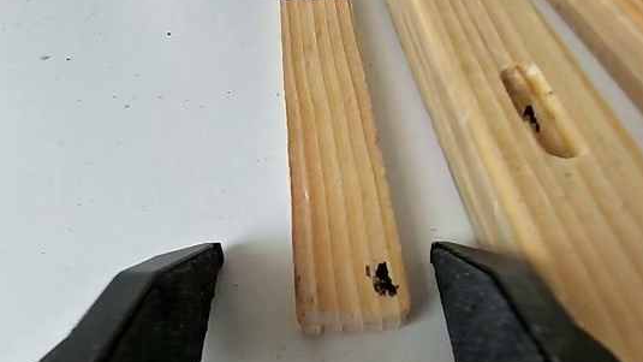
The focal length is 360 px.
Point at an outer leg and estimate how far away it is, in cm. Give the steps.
Position in the image: (498, 98)
Edges: (472, 225), (617, 119)
Span in pixels = √((617 - 472)² + (225 - 119)²) = 180 px
Actual span ≈ 4.5 cm
Distance from the camera = focal length × actual span / span in pixels = 360 × 4.5 / 180 = 9.0 cm
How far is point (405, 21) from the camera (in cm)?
12.7
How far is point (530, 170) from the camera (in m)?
0.088
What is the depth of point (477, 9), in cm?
11.5
